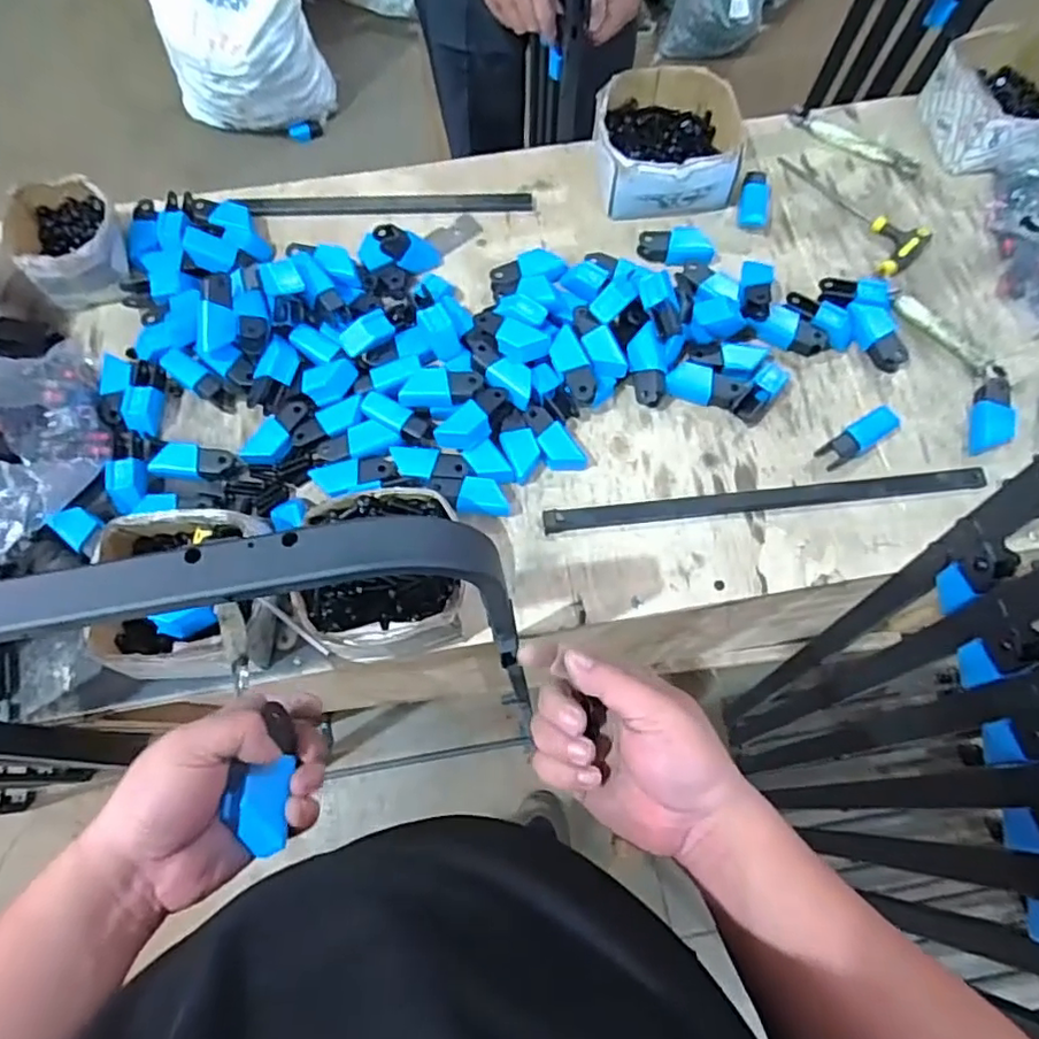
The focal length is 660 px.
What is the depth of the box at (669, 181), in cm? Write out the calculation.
Opposite edges: (669, 65), (669, 216)
Real size ≈ 18.4 cm
Size in the image = 216 - 65 = 151 px
Distance = focal length · real size / size in the image = 660 · 18.4 / 151 = 80.4 cm
